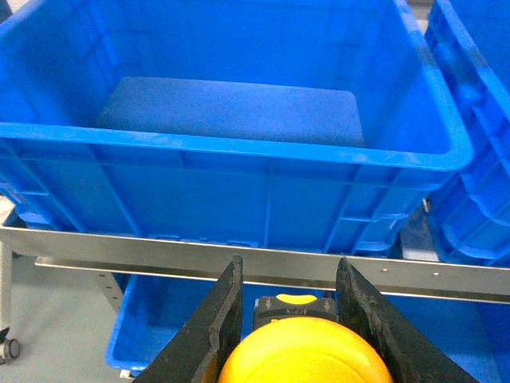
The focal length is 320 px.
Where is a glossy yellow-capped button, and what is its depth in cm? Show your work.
Position in the image: (303, 354)
Edge pixels: (234, 350), (374, 350)
Size in pixels = 374 - 234 = 140 px
True size: about 3.1 cm
Distance = focal length * true size / size in pixels = 320 * 3.1 / 140 = 7.1 cm
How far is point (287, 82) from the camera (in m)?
0.554
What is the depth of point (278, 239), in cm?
32.9
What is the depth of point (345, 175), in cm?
23.9
